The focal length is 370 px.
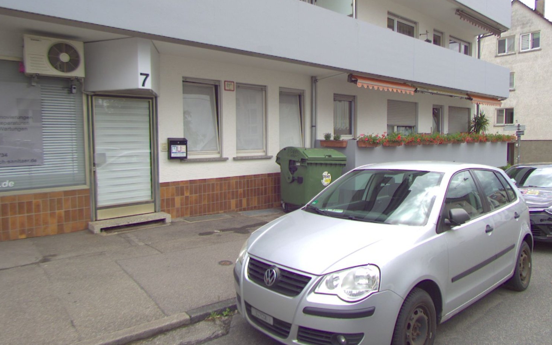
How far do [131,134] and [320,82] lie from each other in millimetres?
5089

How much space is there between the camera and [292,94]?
955 centimetres

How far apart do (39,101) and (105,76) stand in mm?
1052

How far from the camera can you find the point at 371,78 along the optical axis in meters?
9.25

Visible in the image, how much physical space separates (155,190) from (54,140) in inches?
73.1

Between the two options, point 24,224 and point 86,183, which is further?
point 86,183

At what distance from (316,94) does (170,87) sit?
156 inches

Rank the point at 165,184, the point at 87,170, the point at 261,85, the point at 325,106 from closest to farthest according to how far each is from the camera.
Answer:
1. the point at 87,170
2. the point at 165,184
3. the point at 261,85
4. the point at 325,106

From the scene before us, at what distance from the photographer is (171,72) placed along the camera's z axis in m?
7.13

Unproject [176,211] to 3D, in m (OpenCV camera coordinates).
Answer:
(-1.95, 0.74, 7.33)

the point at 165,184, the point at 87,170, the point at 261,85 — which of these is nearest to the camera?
the point at 87,170

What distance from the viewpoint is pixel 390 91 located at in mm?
11831

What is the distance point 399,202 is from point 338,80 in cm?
634

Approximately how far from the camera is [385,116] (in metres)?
11.8

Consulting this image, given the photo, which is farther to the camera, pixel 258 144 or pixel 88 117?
pixel 258 144

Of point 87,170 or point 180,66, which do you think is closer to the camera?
point 87,170

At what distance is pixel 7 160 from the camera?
221 inches

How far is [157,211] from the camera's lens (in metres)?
7.10

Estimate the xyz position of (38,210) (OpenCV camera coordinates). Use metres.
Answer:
(-3.69, 0.56, 5.86)

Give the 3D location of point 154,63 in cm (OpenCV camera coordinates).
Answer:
(-218, -190, 664)

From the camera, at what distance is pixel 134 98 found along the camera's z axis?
674cm

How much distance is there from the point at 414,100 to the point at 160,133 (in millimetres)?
9324

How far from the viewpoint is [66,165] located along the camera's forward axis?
6106 millimetres
